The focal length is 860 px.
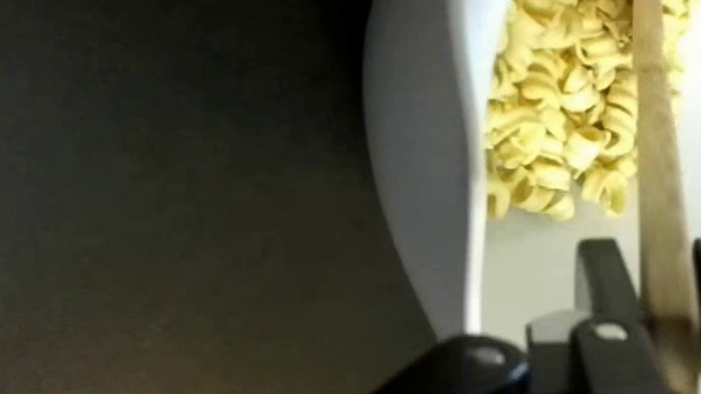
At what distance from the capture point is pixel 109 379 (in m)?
0.35

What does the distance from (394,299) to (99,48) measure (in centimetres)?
18.0

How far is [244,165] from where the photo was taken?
1.135ft

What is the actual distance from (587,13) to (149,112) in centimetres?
18.5

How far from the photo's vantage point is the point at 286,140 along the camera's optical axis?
35.2 centimetres

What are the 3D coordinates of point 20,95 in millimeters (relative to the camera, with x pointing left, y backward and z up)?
(101, -296, 31)

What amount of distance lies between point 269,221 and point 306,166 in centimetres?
2.7

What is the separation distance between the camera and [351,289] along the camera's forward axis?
399 millimetres

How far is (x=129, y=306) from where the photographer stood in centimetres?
34.3

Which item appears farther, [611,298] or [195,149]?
[195,149]

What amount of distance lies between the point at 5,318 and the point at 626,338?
25.3 cm

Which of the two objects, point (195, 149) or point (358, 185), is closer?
point (195, 149)

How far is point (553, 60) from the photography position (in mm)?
372

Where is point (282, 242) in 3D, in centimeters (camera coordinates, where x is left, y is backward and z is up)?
(2.7, -37.0, -1.9)

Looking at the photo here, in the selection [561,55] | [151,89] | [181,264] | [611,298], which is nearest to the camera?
[611,298]

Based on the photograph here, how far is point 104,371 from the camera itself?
34.9cm

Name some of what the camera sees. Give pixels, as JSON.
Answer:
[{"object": "wooden spoon", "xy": [656, 140]}]

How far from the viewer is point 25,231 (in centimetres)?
31.2
